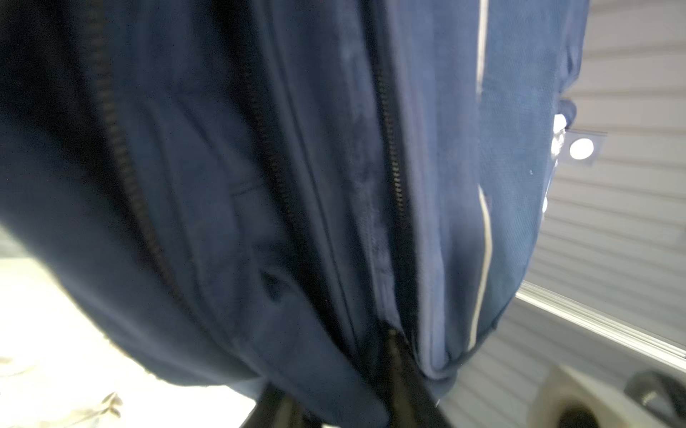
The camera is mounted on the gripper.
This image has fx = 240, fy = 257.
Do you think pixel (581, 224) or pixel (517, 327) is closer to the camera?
Pixel (581, 224)

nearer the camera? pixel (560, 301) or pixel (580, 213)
Pixel (580, 213)

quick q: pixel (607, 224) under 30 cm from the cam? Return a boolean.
False

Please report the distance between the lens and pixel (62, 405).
9.9 cm

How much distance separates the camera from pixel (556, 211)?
55.6 cm

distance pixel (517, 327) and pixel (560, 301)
14.1 cm

